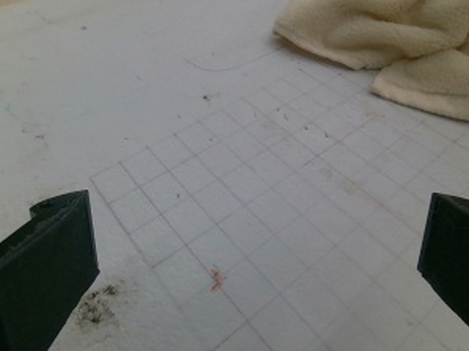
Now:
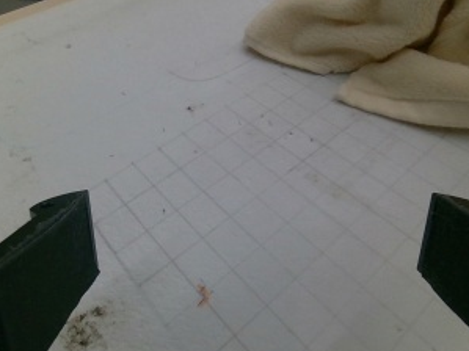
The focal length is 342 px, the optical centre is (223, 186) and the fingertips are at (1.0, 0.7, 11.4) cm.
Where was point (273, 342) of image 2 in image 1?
[286, 329]
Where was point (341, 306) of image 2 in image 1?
[353, 298]
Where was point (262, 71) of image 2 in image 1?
[280, 65]
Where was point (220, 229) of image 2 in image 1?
[234, 217]
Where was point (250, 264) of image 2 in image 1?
[263, 252]
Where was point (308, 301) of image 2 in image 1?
[320, 292]
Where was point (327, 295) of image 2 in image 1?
[339, 287]
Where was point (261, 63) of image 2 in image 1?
[281, 57]
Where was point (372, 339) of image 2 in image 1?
[383, 331]
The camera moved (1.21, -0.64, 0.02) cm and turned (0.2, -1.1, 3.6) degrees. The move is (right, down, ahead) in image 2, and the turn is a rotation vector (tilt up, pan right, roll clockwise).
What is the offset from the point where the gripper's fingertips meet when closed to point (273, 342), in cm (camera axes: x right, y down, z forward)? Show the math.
In image 1: (286, 329)
Lens distortion: small
With the camera's turn undone = (286, 329) rotated by (-0.2, 1.1, -3.6) degrees = (302, 327)
Shift in x = 302 - 273 = 29 px
Pixels from centre = 302 - 223 = 79 px
Depth = (focal length · move right - pixels from centre · move ahead) / shift = (342 · 1.21 - 79 · 0.02) / 29 = (413.82 - 1.58) / 29 = 412.24 / 29 = 14.2 cm
Right of the camera = (x - centre x) · depth / focal length = (273 - 223) · 14.2 / 342 = 2.1 cm
Down from the camera = (y - centre y) · depth / focal length = (342 - 186) · 14.2 / 342 = 6.5 cm
From the fingertips = (right, down, depth) - fingertips = (2.1, 6.5, 14.2) - (1.0, 0.7, 11.4) = (1.1, 5.8, 2.8) cm
Would the fingertips close on that exact spot? no
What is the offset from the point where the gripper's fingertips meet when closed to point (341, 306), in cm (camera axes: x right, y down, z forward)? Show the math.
In image 1: (353, 298)
Lens distortion: small
With the camera's turn undone = (353, 298) rotated by (-0.2, 1.1, -3.6) degrees = (368, 292)
Shift in x = 368 - 341 = 27 px
Pixels from centre = 368 - 223 = 145 px
Depth = (focal length · move right - pixels from centre · move ahead) / shift = (342 · 1.21 - 145 · 0.02) / 27 = (413.82 - 2.9) / 27 = 410.92 / 27 = 15.2 cm
Right of the camera = (x - centre x) · depth / focal length = (341 - 223) · 15.2 / 342 = 5.2 cm
Down from the camera = (y - centre y) · depth / focal length = (306 - 186) · 15.2 / 342 = 5.3 cm
From the fingertips = (right, down, depth) - fingertips = (5.2, 5.3, 15.2) - (1.0, 0.7, 11.4) = (4.2, 4.6, 3.8) cm
Would the fingertips close on that exact spot? no
